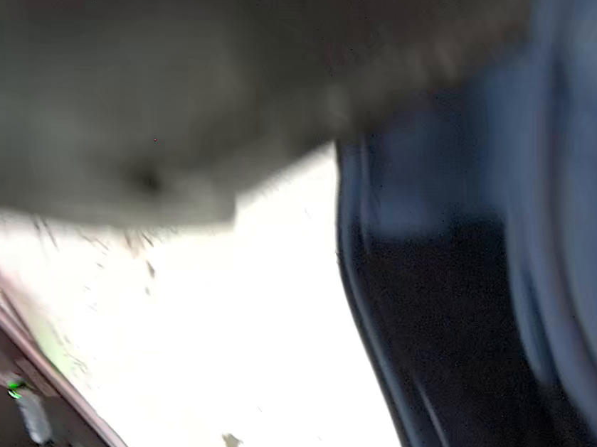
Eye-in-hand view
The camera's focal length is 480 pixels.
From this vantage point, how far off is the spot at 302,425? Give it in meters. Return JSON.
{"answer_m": 0.197}

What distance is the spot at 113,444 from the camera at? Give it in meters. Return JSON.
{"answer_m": 0.327}

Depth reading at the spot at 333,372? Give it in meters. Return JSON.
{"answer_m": 0.180}

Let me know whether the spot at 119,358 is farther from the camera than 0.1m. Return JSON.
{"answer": true}

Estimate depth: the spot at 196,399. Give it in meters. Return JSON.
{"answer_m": 0.249}

